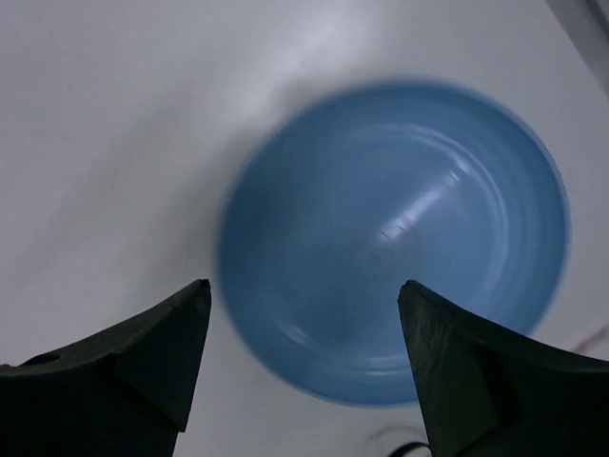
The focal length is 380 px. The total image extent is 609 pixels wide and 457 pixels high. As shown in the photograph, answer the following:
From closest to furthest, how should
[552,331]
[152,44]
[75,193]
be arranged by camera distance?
[152,44] → [75,193] → [552,331]

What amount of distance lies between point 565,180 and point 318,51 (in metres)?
0.161

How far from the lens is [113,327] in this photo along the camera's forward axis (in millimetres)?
97

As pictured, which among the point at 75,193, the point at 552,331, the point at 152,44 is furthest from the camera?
the point at 552,331

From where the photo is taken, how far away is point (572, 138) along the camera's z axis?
209mm

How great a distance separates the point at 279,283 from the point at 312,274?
2.1cm

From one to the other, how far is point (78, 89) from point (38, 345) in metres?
0.170

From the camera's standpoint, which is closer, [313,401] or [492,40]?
[492,40]

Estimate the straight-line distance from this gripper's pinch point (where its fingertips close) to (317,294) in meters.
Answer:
0.087

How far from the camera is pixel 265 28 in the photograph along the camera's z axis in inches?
7.41

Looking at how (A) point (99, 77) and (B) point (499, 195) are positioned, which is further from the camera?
(B) point (499, 195)

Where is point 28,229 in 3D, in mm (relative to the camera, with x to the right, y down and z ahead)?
(-169, -2, 220)

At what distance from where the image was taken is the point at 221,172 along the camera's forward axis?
21.2 centimetres

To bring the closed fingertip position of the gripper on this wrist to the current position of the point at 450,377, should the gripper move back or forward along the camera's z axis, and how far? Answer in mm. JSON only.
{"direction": "back", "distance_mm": 51}

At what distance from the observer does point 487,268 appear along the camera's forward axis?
0.231m

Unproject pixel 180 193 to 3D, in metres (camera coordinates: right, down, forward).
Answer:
(-0.076, -0.023, 0.215)

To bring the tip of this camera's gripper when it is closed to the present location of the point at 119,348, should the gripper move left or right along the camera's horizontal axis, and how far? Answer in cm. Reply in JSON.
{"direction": "left", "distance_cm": 3.9}

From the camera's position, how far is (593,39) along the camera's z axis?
0.192m

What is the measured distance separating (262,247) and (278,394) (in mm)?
112

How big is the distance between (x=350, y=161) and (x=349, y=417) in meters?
0.184

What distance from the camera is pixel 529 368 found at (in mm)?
63

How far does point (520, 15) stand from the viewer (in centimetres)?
18.8

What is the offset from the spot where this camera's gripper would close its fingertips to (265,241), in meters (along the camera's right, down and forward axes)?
(-0.025, -0.017, 0.072)

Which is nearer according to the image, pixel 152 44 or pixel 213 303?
pixel 152 44

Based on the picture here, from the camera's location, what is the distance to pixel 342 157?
20.8cm

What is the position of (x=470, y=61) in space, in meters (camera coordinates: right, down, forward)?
(0.083, -0.090, 0.195)

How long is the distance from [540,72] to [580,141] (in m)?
0.047
